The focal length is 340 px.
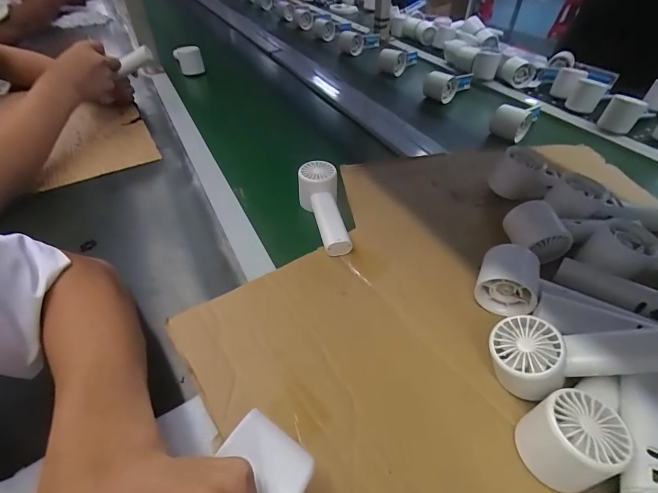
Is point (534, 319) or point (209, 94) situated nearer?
point (534, 319)

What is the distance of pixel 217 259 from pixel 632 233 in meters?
0.529

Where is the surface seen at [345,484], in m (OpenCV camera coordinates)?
(0.012, 0.178, 0.254)

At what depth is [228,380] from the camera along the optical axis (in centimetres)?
30.5

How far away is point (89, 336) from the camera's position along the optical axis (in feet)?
0.849

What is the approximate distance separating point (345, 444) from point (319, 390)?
48mm

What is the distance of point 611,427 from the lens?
23.9 cm

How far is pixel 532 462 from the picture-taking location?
0.263 m

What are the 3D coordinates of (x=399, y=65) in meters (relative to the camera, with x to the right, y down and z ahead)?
(0.198, -0.504, 0.949)

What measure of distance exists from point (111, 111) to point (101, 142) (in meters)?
0.108

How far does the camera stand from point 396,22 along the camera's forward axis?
117.0 centimetres

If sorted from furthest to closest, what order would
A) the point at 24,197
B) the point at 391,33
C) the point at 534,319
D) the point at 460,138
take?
the point at 391,33
the point at 460,138
the point at 24,197
the point at 534,319

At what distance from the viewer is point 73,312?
26.8cm

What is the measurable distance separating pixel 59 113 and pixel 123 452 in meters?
0.620

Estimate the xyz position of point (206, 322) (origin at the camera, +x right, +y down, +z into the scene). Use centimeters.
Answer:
(-12.3, 7.6, 34.3)

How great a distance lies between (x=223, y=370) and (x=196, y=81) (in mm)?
874

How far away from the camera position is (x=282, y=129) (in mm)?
959

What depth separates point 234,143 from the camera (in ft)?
3.400

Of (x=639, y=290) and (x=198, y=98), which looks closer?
(x=639, y=290)

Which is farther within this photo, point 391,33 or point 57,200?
point 391,33

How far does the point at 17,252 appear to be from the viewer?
0.866ft

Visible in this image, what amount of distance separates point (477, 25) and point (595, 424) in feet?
4.139

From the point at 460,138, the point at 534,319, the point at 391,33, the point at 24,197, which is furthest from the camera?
the point at 391,33
